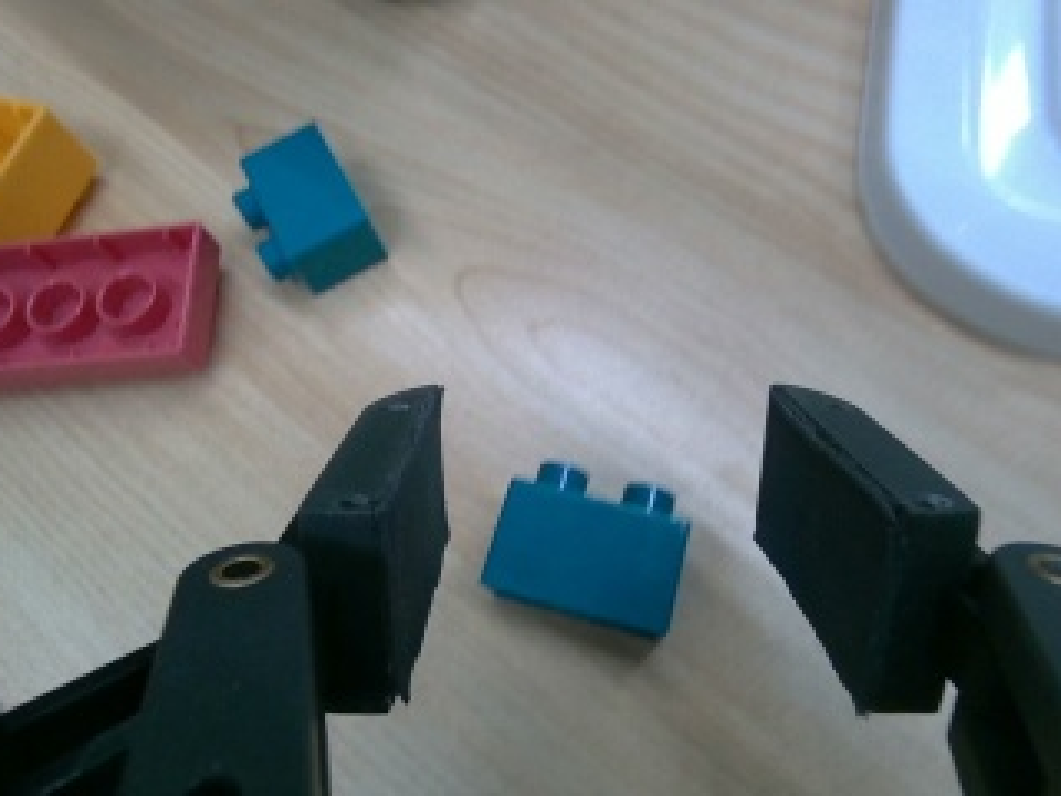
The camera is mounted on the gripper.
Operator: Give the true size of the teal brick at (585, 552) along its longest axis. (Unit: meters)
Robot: about 0.033 m
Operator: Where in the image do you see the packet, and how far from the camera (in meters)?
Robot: not in this picture
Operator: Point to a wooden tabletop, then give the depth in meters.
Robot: (641, 300), 0.153 m
